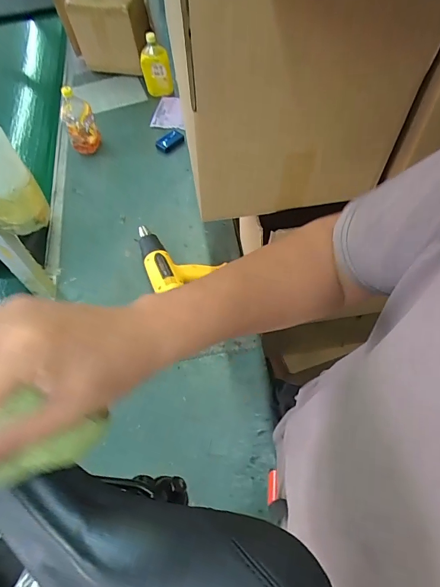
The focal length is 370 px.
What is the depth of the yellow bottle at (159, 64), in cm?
156.0
